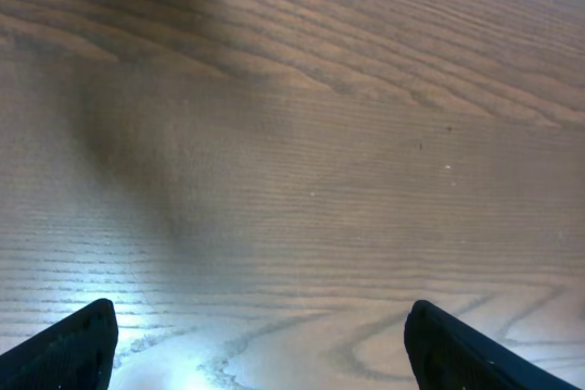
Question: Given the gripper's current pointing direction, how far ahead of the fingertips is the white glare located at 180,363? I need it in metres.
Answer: 0.104

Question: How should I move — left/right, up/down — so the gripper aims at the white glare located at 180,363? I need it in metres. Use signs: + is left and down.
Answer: (0.056, 0.149)

